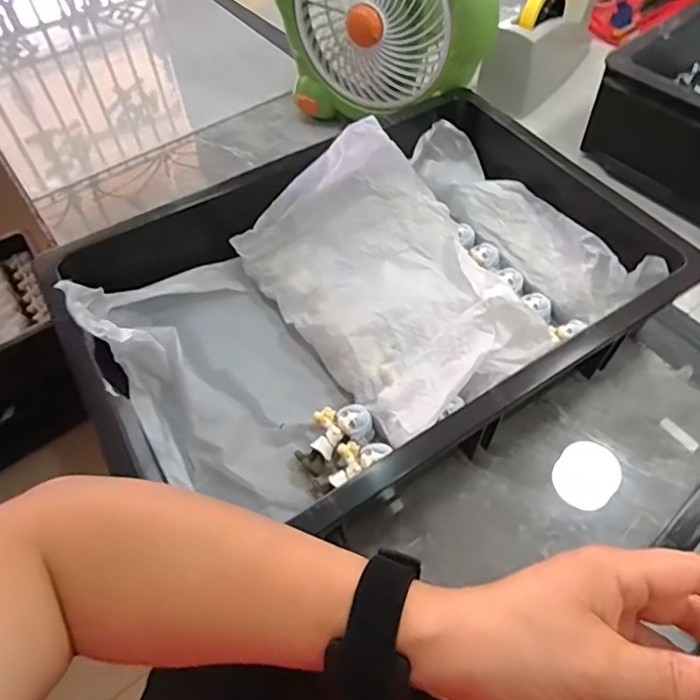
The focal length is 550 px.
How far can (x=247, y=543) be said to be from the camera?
0.264 m

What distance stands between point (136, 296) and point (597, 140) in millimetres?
521

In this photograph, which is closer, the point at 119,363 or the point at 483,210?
the point at 119,363

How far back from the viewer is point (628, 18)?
77.1 centimetres

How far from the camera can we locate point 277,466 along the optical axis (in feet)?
1.434

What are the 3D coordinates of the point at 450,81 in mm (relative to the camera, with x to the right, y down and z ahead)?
(104, -280, 553)

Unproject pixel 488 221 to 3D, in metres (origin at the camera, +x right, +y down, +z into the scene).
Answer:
(0.135, -0.127, 0.527)

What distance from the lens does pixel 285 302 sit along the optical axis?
0.506 metres

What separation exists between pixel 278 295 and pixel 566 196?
0.976 ft

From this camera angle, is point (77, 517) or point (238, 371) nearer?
point (77, 517)

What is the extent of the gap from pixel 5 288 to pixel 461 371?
1774 millimetres

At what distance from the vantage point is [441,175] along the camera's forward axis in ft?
1.864

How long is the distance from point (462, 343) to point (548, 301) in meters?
0.109

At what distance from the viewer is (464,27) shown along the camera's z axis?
1.683ft

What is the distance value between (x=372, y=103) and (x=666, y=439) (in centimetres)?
47.7

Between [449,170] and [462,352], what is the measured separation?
24.4cm

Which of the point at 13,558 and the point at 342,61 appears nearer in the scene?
the point at 13,558

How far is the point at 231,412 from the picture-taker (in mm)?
452

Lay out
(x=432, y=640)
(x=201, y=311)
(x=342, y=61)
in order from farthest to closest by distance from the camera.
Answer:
(x=342, y=61) → (x=201, y=311) → (x=432, y=640)

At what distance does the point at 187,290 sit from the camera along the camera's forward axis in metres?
0.541

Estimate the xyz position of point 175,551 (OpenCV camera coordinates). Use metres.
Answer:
(-0.079, 0.091, 0.264)

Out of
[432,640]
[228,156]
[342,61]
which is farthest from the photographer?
[228,156]

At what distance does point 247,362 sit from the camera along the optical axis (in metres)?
0.493
